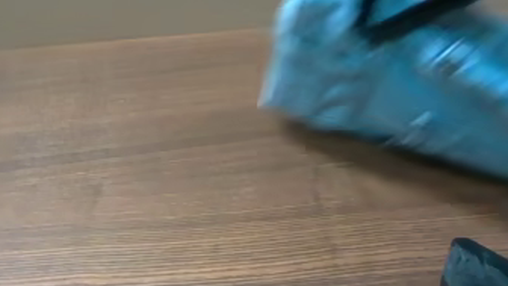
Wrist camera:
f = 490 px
Measured at the fingertips, my distance to the shorts seen at x=483, y=103 is 25.9 cm.
